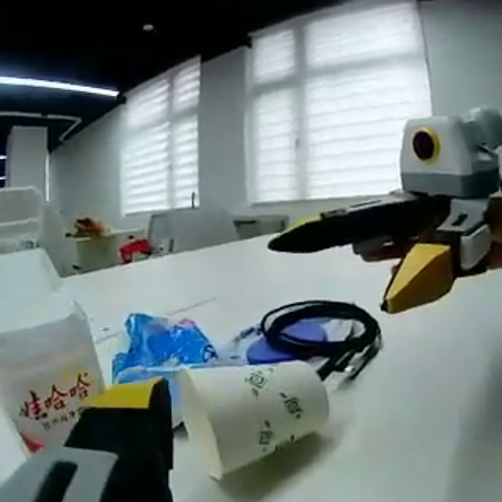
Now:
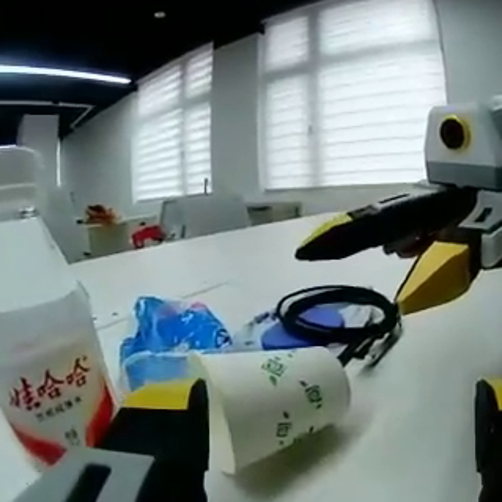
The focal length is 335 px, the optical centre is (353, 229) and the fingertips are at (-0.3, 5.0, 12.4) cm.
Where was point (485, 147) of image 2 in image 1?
[454, 157]
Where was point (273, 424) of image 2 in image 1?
[255, 432]
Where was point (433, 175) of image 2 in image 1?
[407, 185]
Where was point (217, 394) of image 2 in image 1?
[203, 405]
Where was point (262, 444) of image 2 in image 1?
[245, 451]
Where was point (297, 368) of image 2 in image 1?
[277, 381]
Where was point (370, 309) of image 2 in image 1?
[351, 323]
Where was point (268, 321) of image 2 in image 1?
[253, 336]
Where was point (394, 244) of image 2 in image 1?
[362, 245]
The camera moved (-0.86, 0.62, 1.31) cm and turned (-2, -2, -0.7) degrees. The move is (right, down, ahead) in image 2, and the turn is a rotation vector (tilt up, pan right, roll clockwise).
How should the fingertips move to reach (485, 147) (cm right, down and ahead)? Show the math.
Match in image 1: (454, 157)
Lens distortion: too large to triangulate
Estimated depth ≈ 21.9 cm
Right of the camera ≈ 9.3 cm
Down from the camera ≈ -5.9 cm
Offset = (right, down, depth) − fingertips = (9.3, -5.9, 21.9) − (-0.3, 5.0, 12.4) = (9.6, -10.9, 9.5) cm
Between the fingers? no
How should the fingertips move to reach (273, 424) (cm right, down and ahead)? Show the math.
Match in image 1: (255, 432)
Lens distortion: too large to triangulate
Estimated depth ≈ 14.2 cm
Right of the camera ≈ -4.0 cm
Down from the camera ≈ 9.6 cm
Offset = (right, down, depth) − fingertips = (-4.0, 9.6, 14.2) − (-0.3, 5.0, 12.4) = (-3.7, 4.6, 1.8) cm
Between the fingers? no
